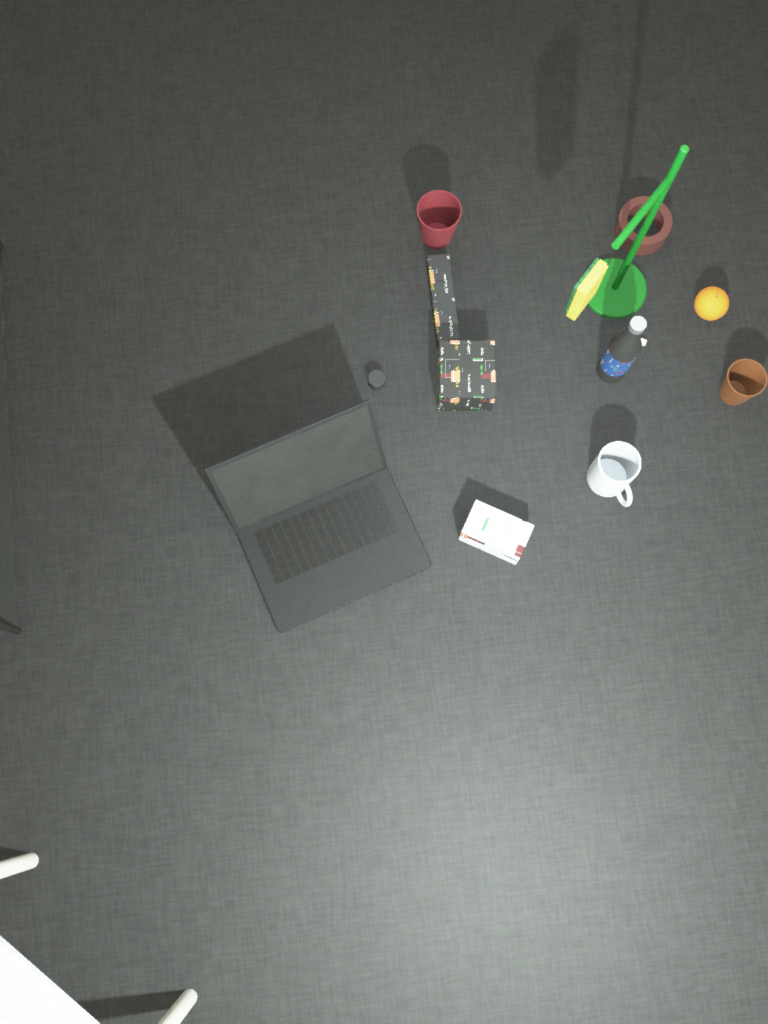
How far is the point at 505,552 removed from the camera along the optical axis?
6.324ft

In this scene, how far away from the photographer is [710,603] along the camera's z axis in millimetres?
1971

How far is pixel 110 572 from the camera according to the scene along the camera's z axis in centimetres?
198.0

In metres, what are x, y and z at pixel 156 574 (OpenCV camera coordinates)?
(-0.446, 0.123, 1.979)

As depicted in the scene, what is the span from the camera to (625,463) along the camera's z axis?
2.008 m

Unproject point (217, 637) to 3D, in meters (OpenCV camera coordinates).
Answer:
(-0.322, 0.243, 1.951)

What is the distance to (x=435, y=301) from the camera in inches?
81.73

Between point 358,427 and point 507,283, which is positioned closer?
point 358,427

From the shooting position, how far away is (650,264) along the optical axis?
2139 millimetres

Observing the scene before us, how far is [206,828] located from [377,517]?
2.192 ft

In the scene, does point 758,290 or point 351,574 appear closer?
point 351,574

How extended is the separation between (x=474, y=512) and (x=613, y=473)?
1.022 feet

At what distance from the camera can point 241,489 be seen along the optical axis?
1902mm

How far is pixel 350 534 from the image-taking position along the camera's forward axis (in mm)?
1986

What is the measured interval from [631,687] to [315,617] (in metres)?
0.621

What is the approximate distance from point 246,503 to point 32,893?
0.811 metres
